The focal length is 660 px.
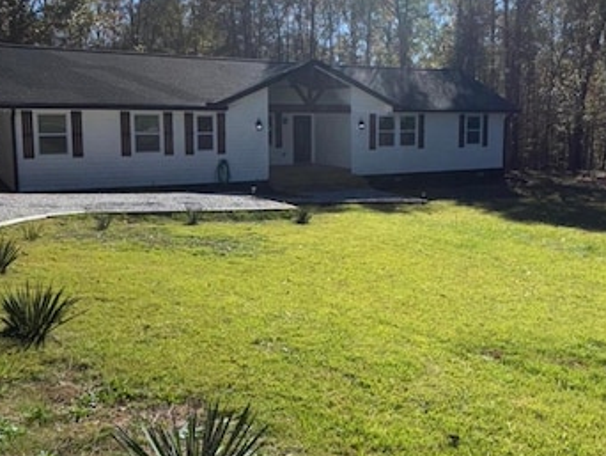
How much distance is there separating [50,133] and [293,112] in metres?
7.60

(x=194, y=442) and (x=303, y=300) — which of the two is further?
(x=303, y=300)

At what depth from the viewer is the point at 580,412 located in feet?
13.4

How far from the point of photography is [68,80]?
58.4ft

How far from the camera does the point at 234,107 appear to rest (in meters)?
18.9

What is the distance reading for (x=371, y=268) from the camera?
8.52 meters

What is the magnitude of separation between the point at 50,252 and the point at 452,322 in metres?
5.66

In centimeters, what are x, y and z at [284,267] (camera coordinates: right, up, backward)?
(-23, -49, -850)

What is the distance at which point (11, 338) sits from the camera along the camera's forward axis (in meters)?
5.32

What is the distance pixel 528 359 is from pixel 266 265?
13.8 ft

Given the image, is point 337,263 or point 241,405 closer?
point 241,405

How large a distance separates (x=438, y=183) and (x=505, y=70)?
9704 mm

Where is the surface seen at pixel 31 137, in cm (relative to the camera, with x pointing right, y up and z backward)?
(-672, 226, -1659)

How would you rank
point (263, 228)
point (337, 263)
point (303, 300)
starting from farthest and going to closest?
point (263, 228), point (337, 263), point (303, 300)

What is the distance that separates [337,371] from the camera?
469 cm

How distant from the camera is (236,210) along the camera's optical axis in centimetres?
1375

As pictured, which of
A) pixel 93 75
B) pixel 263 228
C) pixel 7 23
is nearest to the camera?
pixel 263 228

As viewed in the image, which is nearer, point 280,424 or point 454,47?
point 280,424

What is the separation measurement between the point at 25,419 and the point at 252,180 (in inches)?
617

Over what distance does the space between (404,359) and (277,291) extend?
7.89 feet

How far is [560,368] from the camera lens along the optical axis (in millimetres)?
4865

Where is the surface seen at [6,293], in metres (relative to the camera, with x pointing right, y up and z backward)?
(-2.92, -0.64, -6.70)

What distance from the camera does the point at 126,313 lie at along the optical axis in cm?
612
